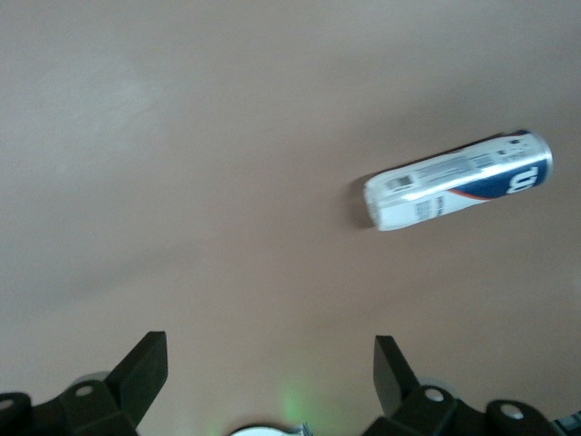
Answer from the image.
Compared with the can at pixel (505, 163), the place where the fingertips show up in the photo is lower.
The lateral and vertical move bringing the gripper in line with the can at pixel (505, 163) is 0.262 m to the right and 0.109 m up.
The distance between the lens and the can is 0.416 m.
